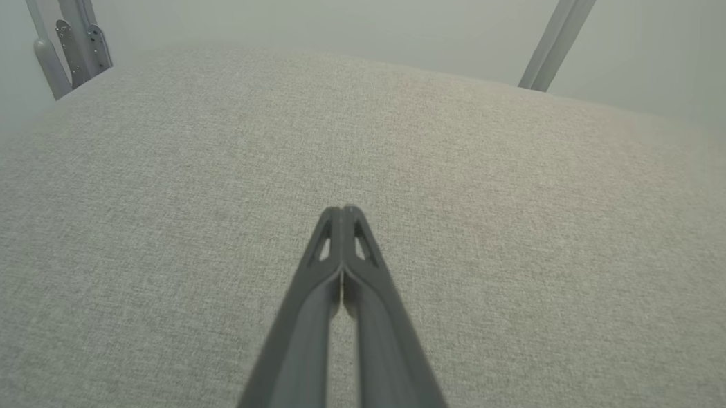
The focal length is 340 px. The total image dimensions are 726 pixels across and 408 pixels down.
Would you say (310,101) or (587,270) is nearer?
(587,270)

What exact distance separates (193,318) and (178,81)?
258mm

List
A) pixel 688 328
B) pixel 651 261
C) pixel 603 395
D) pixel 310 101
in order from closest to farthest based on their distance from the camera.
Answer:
pixel 603 395 < pixel 688 328 < pixel 651 261 < pixel 310 101

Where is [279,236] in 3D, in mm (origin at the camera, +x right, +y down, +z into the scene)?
(-49, 19, 196)

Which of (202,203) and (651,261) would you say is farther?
(651,261)

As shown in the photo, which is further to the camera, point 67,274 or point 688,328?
point 688,328

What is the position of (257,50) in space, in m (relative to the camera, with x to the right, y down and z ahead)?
(-0.131, -0.194, 0.406)

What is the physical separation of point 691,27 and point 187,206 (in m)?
0.98

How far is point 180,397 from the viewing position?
0.14 metres

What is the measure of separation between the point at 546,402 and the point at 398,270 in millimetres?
93

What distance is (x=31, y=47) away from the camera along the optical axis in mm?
565

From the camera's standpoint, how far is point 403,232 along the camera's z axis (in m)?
0.21

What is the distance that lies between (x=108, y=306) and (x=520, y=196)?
0.27m

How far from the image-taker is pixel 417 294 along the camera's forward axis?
7.42 inches

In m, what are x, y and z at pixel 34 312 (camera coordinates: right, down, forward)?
(-0.156, 0.053, 0.142)

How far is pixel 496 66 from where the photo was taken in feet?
2.47

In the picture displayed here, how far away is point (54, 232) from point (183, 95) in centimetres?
16.9

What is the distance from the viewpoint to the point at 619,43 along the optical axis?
28.16 inches

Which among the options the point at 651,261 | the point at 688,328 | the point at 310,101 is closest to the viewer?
the point at 688,328

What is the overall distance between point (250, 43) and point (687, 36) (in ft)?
2.83

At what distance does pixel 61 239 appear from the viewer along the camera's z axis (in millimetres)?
169

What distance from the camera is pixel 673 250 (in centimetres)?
24.5

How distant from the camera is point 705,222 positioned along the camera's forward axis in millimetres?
277
